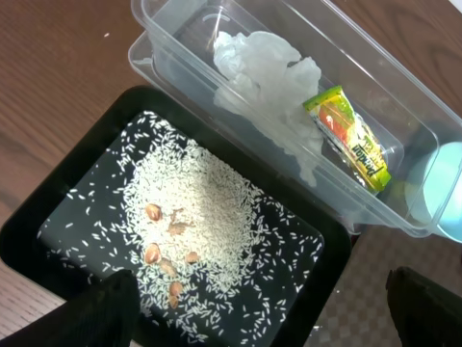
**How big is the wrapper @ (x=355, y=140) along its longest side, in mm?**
133 millimetres, roughly.

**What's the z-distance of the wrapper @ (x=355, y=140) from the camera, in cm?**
It's 37 centimetres away.

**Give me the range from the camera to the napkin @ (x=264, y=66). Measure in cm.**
34 centimetres or so.

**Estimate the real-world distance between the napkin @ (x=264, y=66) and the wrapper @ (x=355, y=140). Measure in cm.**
Estimated: 13 centimetres.

